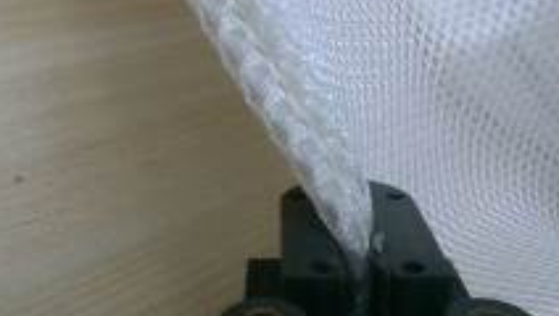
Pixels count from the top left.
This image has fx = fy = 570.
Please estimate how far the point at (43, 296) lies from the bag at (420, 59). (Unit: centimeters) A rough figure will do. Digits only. 12
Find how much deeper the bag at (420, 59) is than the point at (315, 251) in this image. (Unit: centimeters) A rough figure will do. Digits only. 9
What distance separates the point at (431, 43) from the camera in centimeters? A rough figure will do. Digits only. 18
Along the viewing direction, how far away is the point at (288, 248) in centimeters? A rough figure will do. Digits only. 8
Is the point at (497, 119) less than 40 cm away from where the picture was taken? Yep
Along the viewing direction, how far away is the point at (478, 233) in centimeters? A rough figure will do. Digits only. 17
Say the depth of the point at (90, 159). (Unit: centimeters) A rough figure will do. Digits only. 12
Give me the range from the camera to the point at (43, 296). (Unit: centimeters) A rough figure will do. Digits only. 11
